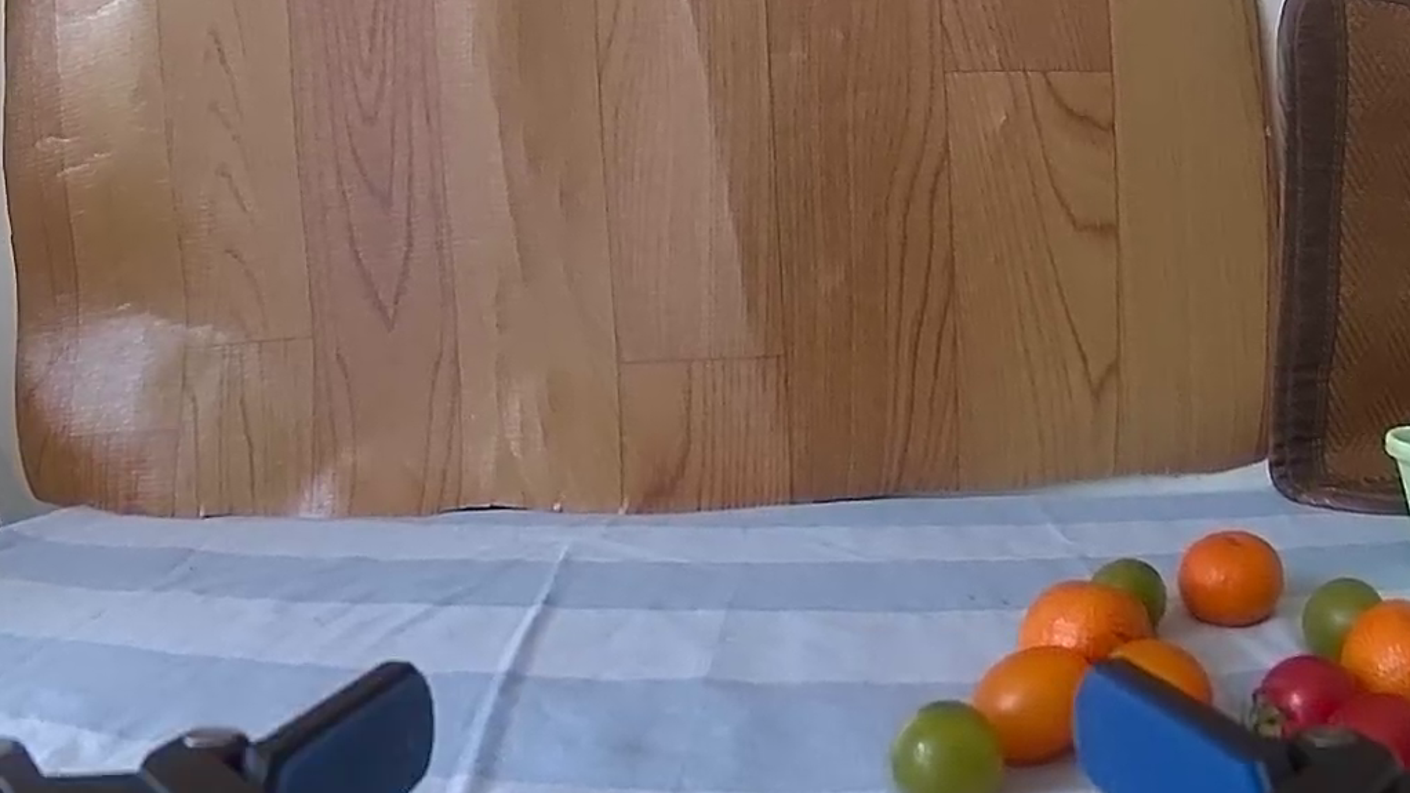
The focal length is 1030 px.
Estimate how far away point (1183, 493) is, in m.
0.522
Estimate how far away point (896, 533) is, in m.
0.472
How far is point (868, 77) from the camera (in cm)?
50.4
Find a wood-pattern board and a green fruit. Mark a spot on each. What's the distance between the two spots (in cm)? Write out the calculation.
Wood-pattern board: pixel (600, 22), depth ≈ 50.3 cm
Green fruit: pixel (945, 763), depth ≈ 23.2 cm
Difference across the image ≈ 31.9 cm
Depth difference = 50.3 − 23.2 = 27.1 cm
Distance = √(difference across the image² + depth difference²) = √(31.9² + 27.1²) = 41.9 cm
